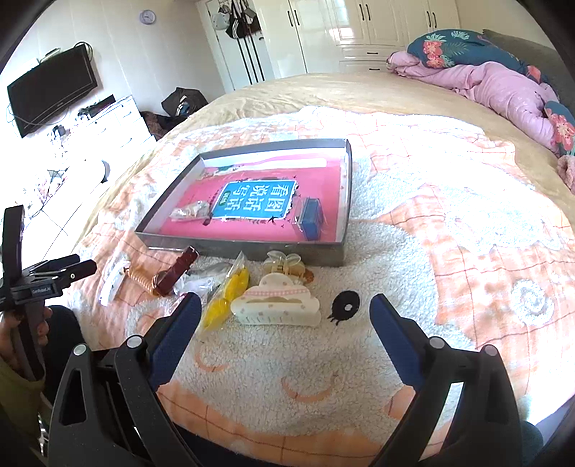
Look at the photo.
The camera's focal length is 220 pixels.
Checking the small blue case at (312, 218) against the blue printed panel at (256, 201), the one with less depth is the small blue case.
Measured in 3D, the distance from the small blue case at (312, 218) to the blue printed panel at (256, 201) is 115 millimeters.
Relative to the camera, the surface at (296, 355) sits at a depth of 162 millimeters.
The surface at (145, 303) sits 233 millimeters from the camera.
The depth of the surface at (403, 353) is 68 millimeters.
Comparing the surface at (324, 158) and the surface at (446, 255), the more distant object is the surface at (324, 158).
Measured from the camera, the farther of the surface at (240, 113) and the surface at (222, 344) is the surface at (240, 113).
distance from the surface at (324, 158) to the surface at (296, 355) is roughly 312 millimeters
